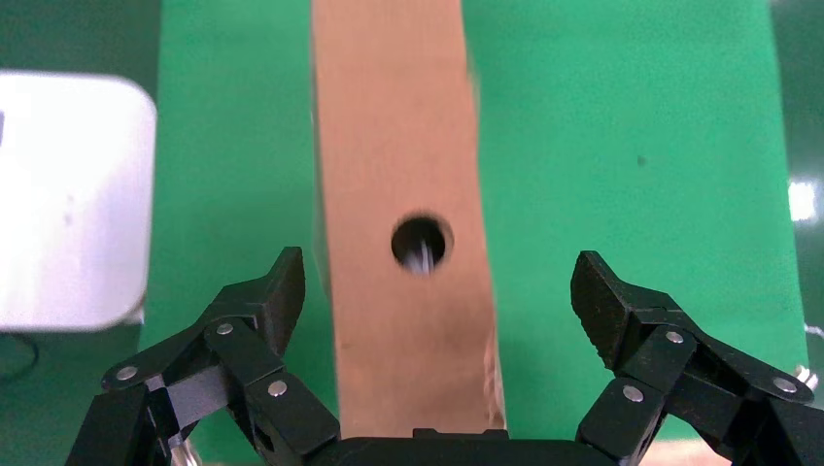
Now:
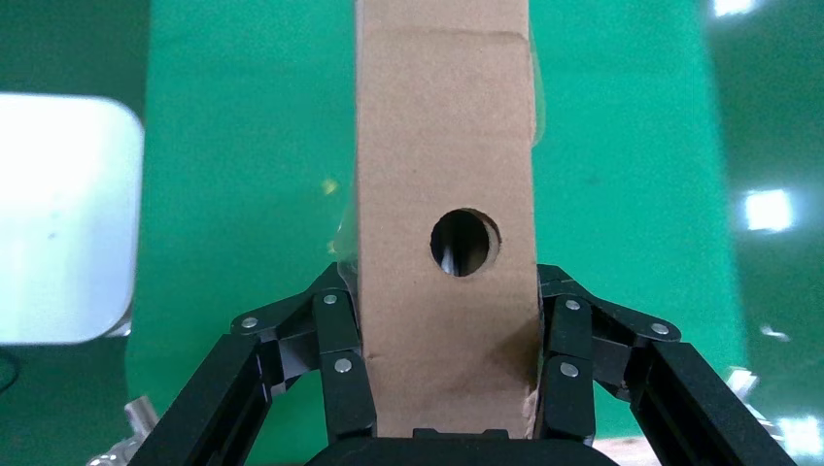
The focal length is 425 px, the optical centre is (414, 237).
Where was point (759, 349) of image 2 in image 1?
out of view
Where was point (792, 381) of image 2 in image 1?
out of view
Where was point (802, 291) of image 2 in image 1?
out of view
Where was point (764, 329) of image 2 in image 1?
out of view
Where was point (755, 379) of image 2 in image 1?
out of view
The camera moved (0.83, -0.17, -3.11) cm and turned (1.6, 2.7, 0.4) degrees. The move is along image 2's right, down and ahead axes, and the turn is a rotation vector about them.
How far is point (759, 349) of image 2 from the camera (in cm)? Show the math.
In image 1: out of view, so can't triangulate
Estimated depth ≈ 44.0 cm
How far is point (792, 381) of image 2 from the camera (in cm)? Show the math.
In image 1: out of view, so can't triangulate
Estimated depth ≈ 43.8 cm
